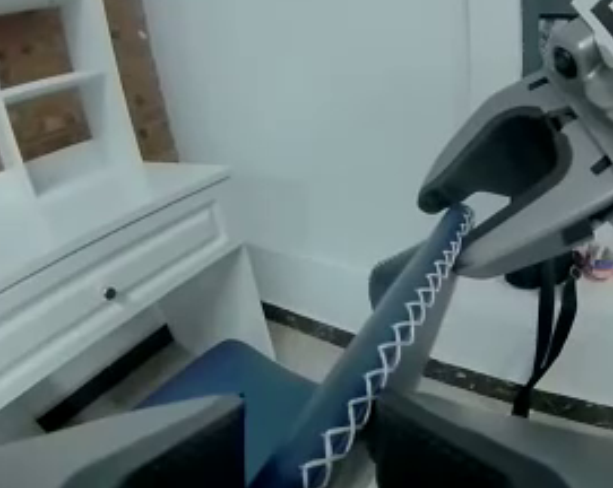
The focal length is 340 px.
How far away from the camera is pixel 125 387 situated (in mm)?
1142

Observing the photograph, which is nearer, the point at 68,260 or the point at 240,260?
the point at 68,260

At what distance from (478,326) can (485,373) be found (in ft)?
0.557

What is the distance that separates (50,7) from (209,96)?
0.555 meters

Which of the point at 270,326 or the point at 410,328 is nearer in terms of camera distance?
the point at 410,328

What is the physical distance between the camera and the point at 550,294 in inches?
26.51

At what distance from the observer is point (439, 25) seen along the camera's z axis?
576mm

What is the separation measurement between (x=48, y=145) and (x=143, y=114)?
0.360 metres

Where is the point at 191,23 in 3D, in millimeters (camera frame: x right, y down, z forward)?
(-364, -695, 927)

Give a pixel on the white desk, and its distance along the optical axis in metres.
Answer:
(19,258), 0.397 metres

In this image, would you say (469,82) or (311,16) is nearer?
(469,82)

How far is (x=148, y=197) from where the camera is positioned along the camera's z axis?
0.541m

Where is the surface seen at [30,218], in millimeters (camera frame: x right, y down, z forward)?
(-529, -47, 547)

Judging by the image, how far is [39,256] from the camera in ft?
1.298

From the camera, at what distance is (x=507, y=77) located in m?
0.544

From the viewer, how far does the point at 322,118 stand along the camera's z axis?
846 millimetres

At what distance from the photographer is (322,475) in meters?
0.080

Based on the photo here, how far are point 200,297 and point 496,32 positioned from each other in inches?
38.40
